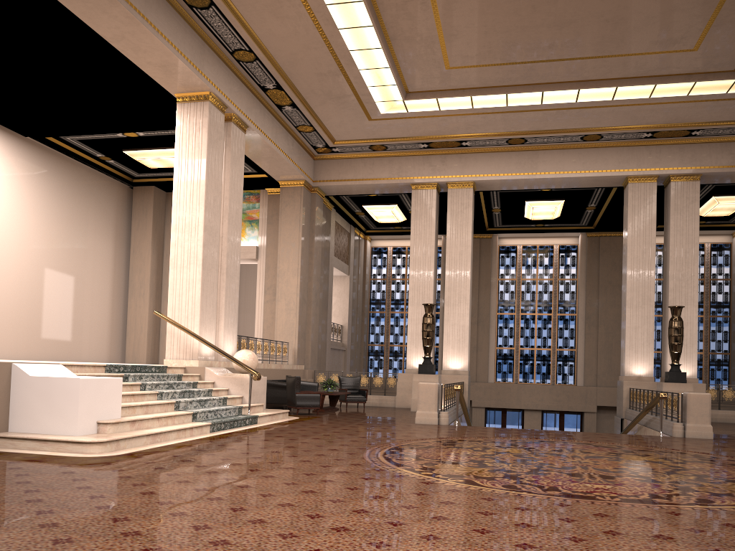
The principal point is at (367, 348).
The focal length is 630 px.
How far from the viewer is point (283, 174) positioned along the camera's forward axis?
1752 centimetres

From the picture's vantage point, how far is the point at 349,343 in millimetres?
23537

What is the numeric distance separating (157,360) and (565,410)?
46.5 feet

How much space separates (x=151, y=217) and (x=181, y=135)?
7.15 m

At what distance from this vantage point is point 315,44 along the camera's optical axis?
1231 centimetres

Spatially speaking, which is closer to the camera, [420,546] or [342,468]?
[420,546]

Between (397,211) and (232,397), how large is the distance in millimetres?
11765

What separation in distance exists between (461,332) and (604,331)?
8169 mm

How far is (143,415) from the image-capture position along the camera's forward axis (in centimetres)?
862

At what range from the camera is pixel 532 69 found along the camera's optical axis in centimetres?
1326

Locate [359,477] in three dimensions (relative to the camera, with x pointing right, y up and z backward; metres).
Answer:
(-0.07, -1.22, -5.97)

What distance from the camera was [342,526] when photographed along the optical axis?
4071 mm

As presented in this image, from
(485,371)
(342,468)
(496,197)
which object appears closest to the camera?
(342,468)

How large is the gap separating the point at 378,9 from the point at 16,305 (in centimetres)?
1066

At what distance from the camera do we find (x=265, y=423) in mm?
11228

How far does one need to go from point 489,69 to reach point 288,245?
24.0ft

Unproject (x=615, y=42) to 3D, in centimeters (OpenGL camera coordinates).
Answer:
(475, 585, -1211)

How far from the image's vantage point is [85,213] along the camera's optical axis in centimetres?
1744

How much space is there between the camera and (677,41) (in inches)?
472

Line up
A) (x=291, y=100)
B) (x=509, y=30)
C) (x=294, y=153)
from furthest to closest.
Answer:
(x=294, y=153) > (x=291, y=100) > (x=509, y=30)

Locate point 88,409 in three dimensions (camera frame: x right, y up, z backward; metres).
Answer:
(-3.26, -0.72, -7.39)

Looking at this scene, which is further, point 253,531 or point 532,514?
point 532,514

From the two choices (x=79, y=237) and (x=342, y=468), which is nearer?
(x=342, y=468)
